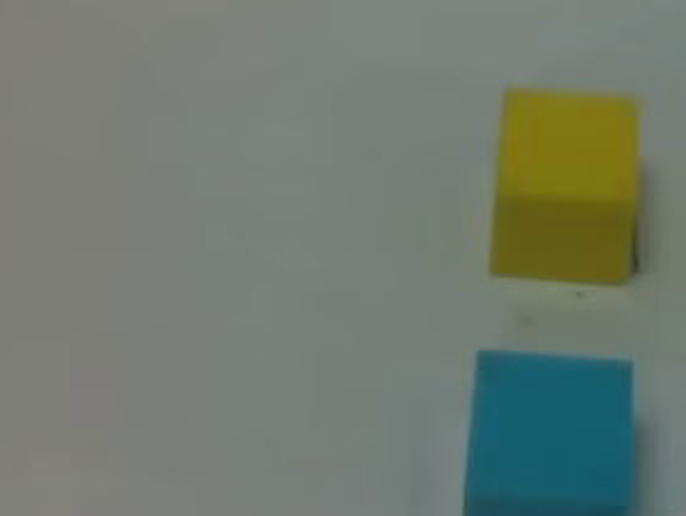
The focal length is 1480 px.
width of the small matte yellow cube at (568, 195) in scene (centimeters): 3.9
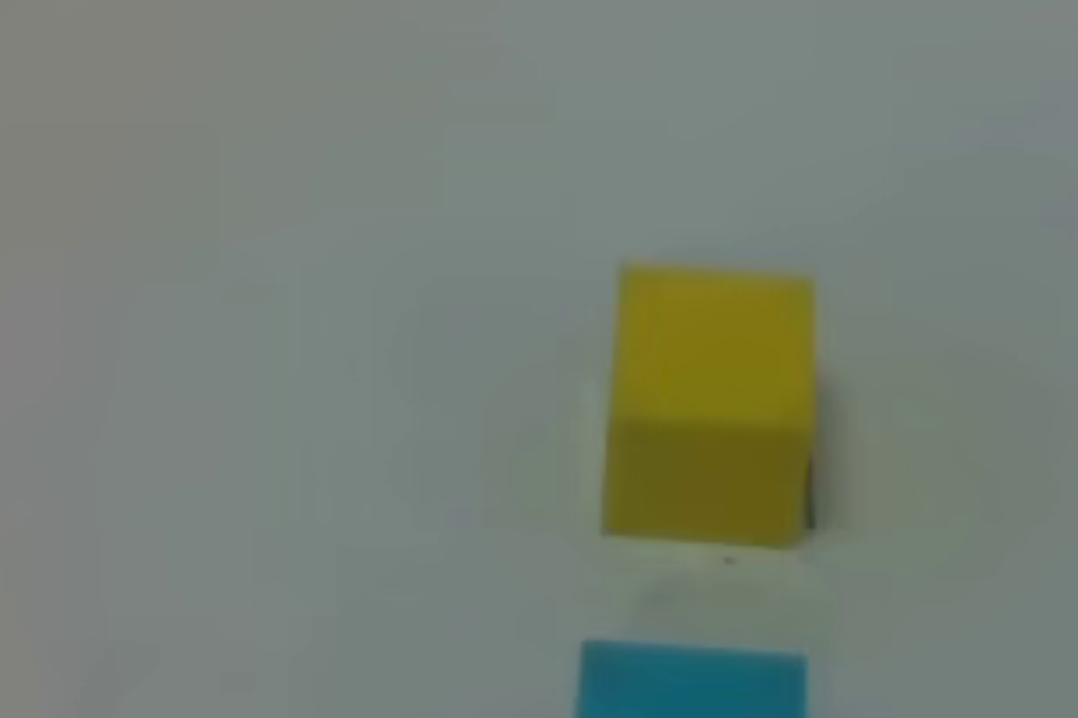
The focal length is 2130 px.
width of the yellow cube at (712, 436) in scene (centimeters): 3.8
